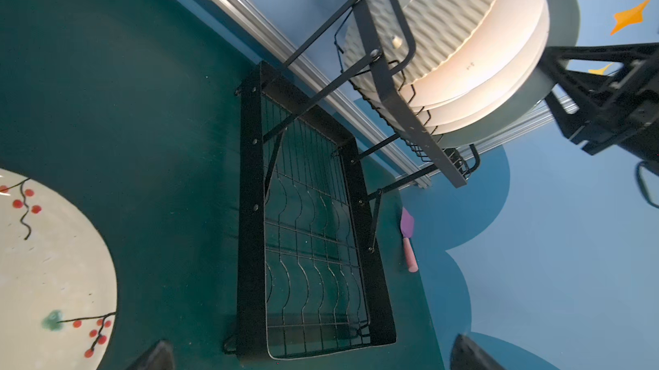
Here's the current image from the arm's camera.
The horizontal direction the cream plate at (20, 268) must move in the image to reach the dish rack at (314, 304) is right.
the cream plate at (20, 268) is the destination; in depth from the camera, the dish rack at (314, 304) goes closer
